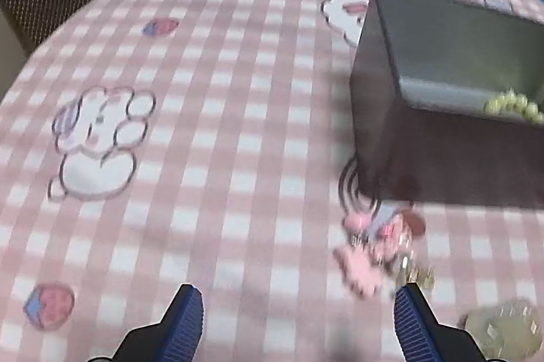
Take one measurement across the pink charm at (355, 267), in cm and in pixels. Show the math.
True size ≈ 2.7 cm
Endpoints: (341, 246), (374, 293)
Size in pixels = √((374 − 341)² + (293 − 246)²) = 57 px
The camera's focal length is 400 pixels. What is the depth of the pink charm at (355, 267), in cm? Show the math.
Depth = focal length × true size ÷ size in pixels = 400 × 2.7 ÷ 57 = 18.9 cm
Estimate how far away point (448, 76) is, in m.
0.25
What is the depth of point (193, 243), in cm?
17.9
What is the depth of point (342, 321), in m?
0.17
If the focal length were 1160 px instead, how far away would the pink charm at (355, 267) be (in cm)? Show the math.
Depth = focal length × true size ÷ size in pixels = 1160 × 2.7 ÷ 57 = 54.9 cm
